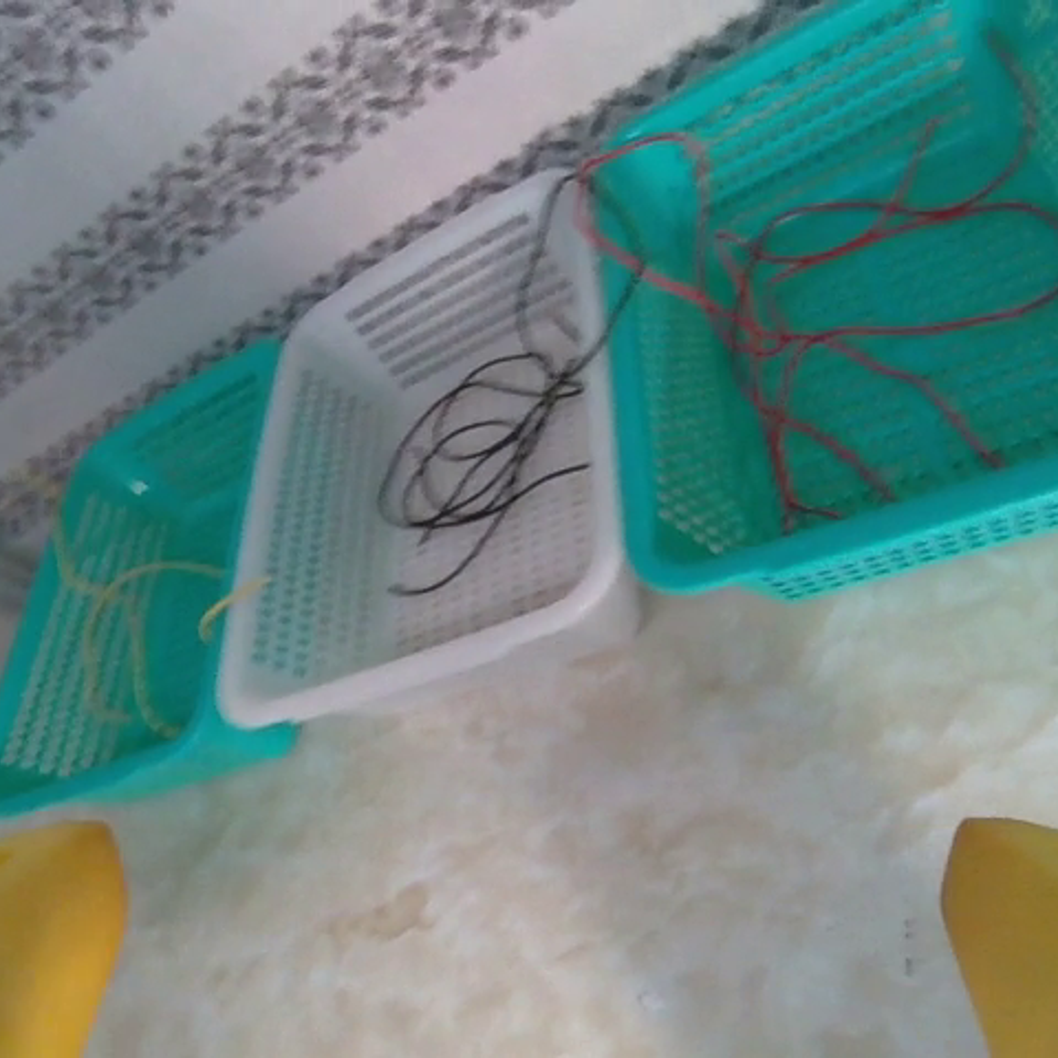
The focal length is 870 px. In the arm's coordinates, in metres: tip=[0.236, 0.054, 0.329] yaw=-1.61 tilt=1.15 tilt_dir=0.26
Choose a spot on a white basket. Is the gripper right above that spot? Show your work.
White basket: pixel (419, 662)
Where the gripper would land: (1008, 1056)
Offset right in the picture: about -0.200 m
Offset up in the picture: about 0.170 m
Picture right, in the arm's axes = (cos(yaw), sin(yaw)) = (cos(-1.61), sin(-1.61)) = (-0.039, -0.999)
Picture up, in the arm's axes = (-sin(yaw), cos(yaw)) = (0.999, -0.039)
Move = offset right * picture right + offset up * picture up = -0.200 * (-0.039, -0.999) + 0.170 * (0.999, -0.039) = (0.178, 0.193) m
Goal = tip + move = (0.236, 0.054) + (0.178, 0.193) = (0.414, 0.247) m
Distance to move = sqrt(0.178^2 + 0.193^2) = 0.263 m
Lined up (within 0.02 m)? 0.263 >= 0.02, so no
